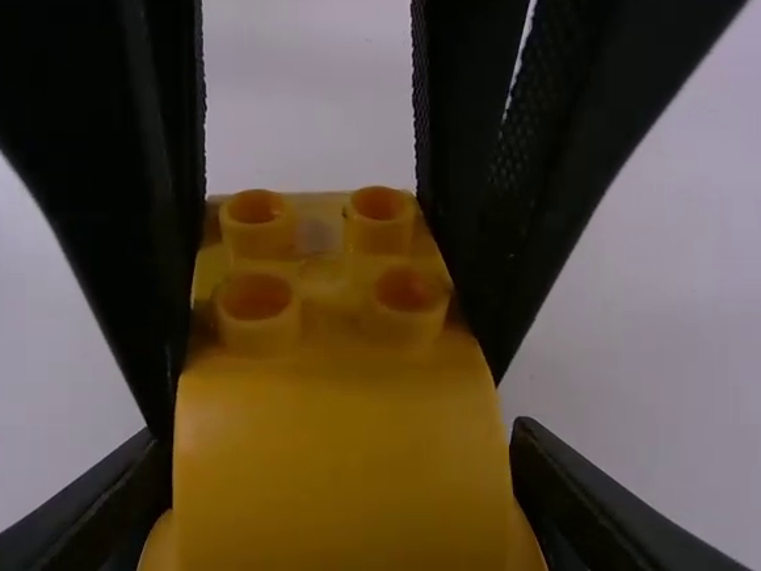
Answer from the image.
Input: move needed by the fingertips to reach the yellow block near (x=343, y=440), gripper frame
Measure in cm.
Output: Approximately 0.1cm left, 3.4cm up and 3.1cm back.
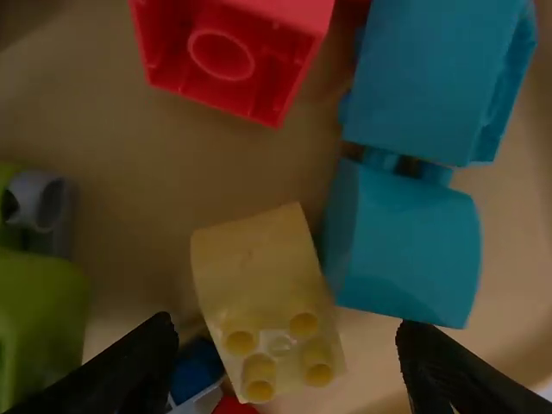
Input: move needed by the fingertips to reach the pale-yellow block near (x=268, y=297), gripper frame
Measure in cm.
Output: Approximately 0.4cm left, 1.5cm up and 0.3cm back.
